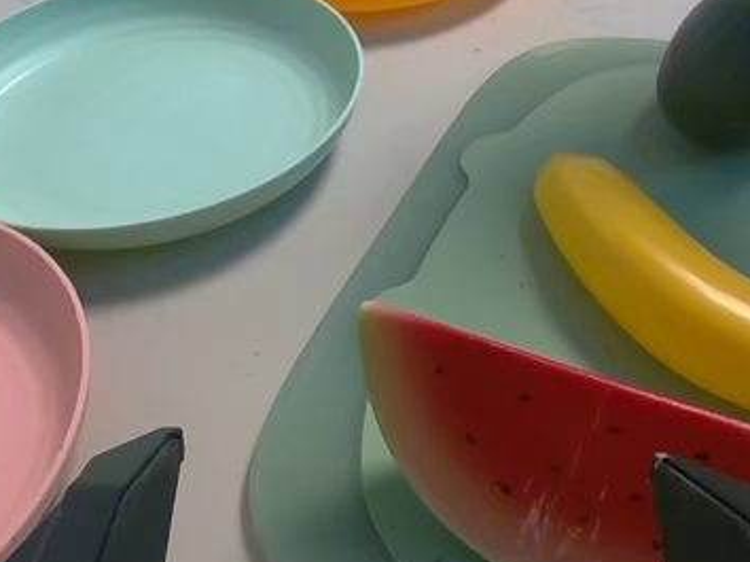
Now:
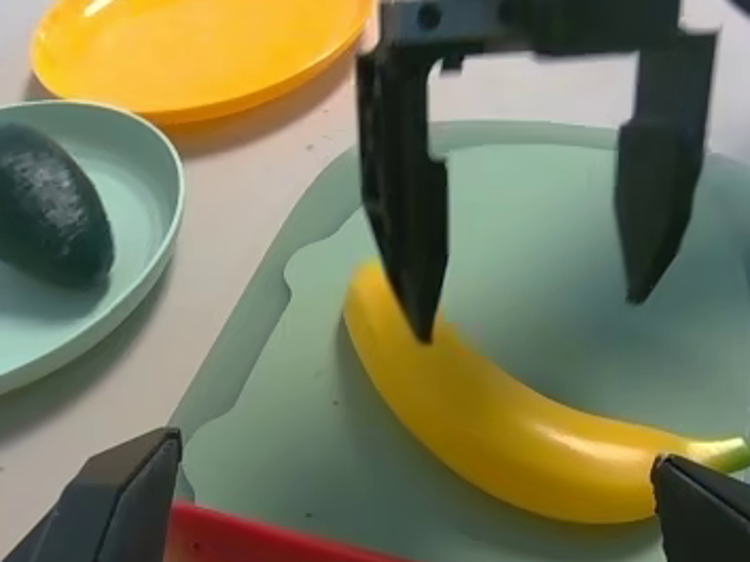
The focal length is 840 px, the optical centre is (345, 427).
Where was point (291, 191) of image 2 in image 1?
[465, 86]
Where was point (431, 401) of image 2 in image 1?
[641, 286]
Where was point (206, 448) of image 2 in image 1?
hidden
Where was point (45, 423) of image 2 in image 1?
[210, 277]
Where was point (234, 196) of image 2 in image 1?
[404, 84]
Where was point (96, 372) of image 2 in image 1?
[263, 234]
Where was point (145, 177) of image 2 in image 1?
[313, 55]
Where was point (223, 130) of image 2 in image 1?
[391, 22]
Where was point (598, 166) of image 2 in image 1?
out of view
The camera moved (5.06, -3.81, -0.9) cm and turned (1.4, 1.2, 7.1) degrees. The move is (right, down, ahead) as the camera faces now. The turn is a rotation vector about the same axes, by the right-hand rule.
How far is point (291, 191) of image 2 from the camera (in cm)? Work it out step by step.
In image 1: (465, 86)
Lens distortion: small
Corrected for the turn = (465, 86) rotated by (-1.4, -1.2, -7.1) degrees = (405, 99)
Shift in x = 405 − 291 = 114 px
Pixels from centre = 405 − 345 = 60 px
Depth = (focal length × move right − pixels from centre × move ahead) / shift = (840 × 5.06 − 60 × (-0.9)) / 114 = (4250.4 − (-54)) / 114 = 4304.4 / 114 = 37.8 cm
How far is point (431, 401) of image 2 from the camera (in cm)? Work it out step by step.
In image 1: (641, 286)
Lens distortion: small
Corrected for the turn = (641, 286) rotated by (-1.4, -1.2, -7.1) degrees = (602, 274)
Shift in x = 602 − 431 = 171 px
Pixels from centre = 602 − 345 = 257 px
Depth = (focal length × move right − pixels from centre × move ahead) / shift = (840 × 5.06 − 257 × (-0.9)) / 171 = (4250.4 − (-231.3)) / 171 = 4481.7 / 171 = 26.2 cm
